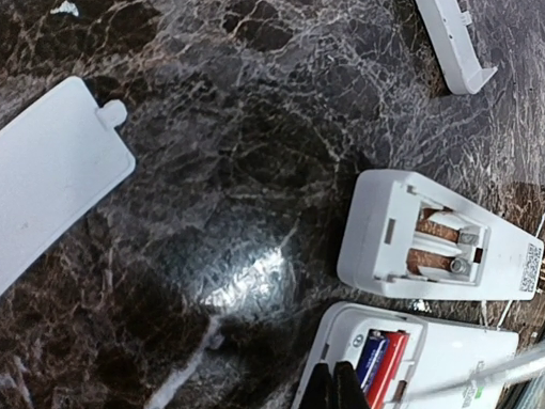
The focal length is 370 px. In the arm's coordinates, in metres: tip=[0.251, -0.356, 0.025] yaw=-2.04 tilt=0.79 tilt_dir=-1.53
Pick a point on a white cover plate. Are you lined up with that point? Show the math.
White cover plate: pixel (60, 159)
Going straight down, the gripper lands at: (304, 359)
Gap right in the picture: about -0.060 m
Gap up in the picture: about 0.061 m
Picture right, in the arm's axes = (cos(yaw), sin(yaw)) = (cos(-2.04), sin(-2.04)) = (-0.452, -0.892)
Picture up, in the arm's axes = (-sin(yaw), cos(yaw)) = (0.892, -0.452)
Move = gap right * picture right + gap up * picture up = -0.060 * (-0.452, -0.892) + 0.061 * (0.892, -0.452) = (0.082, 0.026) m
Target = tip + move = (0.251, -0.356) + (0.082, 0.026) = (0.333, -0.330) m
Length of the move = sqrt(0.082^2 + 0.026^2) = 0.086 m
Lined up (within 0.02 m)? 0.086 >= 0.02, so no
